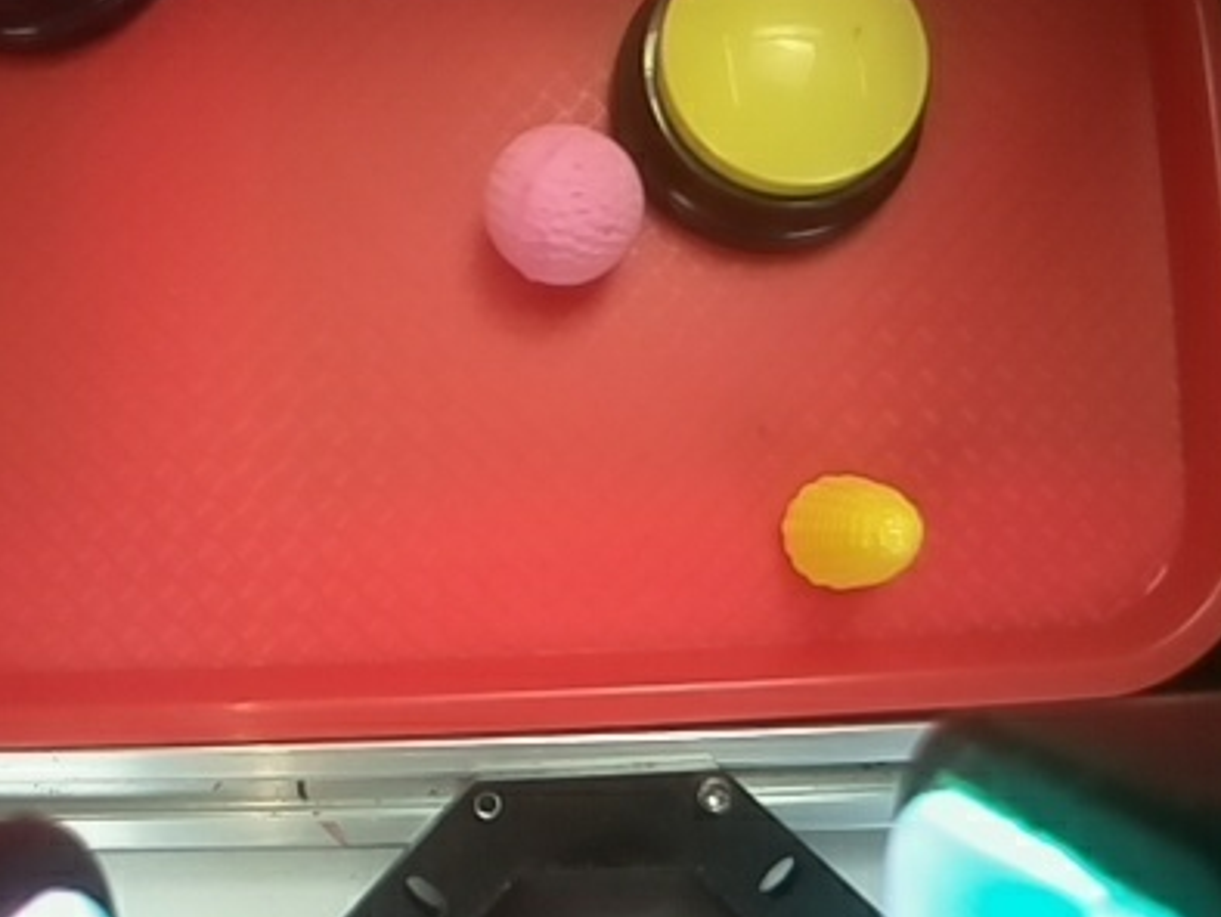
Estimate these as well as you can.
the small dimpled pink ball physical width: 4 cm
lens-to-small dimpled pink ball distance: 26 cm
